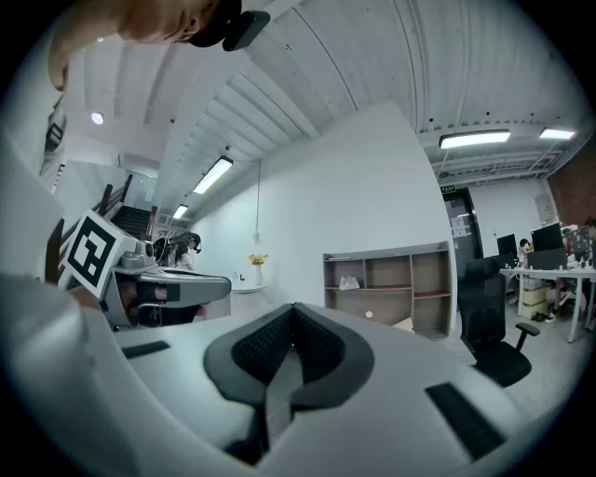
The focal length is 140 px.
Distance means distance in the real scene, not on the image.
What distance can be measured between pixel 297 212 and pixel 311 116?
1.222 metres

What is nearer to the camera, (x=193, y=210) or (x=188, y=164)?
(x=188, y=164)

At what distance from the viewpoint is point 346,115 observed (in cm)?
131.1

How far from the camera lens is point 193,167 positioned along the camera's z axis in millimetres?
2084

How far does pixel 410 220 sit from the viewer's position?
0.873 meters

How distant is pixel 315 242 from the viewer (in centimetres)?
133.4

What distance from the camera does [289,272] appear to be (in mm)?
1467

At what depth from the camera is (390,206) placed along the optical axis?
38.15 inches

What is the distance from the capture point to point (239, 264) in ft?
6.699

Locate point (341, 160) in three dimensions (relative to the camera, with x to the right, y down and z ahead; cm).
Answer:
(44.3, -76.1, 128.2)

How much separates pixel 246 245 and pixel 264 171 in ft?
3.781

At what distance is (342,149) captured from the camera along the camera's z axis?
1.295 metres

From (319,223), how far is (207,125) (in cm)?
190.0

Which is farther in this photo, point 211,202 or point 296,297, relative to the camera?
point 211,202

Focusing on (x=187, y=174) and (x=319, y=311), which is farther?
(x=187, y=174)

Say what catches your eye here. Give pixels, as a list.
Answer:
- office chair (494, 317)

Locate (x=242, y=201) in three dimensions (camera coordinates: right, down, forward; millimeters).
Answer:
(-923, -589, 2263)

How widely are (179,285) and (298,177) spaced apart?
165.9cm
